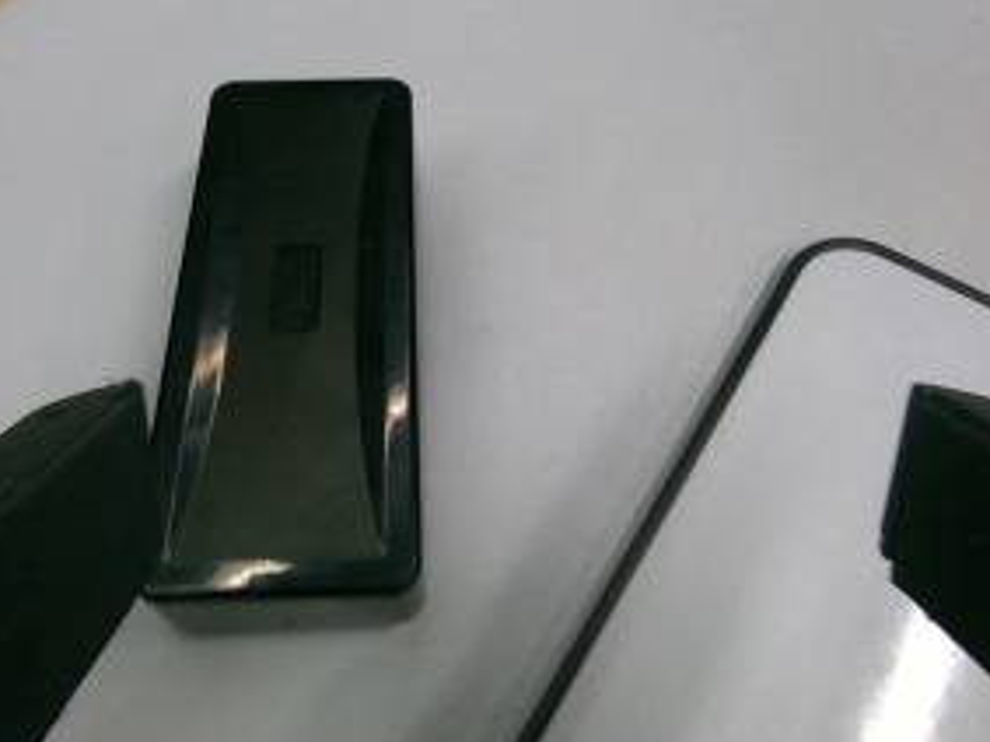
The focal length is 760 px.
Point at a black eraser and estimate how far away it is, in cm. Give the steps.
Location: (288, 337)
Edge pixels: (169, 339), (414, 339)
Span in the image = 414 - 169 = 245 px
Physical span ≈ 4.8 cm
Distance from the camera = focal length × physical span / span in the image = 760 × 4.8 / 245 = 14.9 cm
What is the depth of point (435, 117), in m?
0.221
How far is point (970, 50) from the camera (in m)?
0.239
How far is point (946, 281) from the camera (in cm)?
18.8
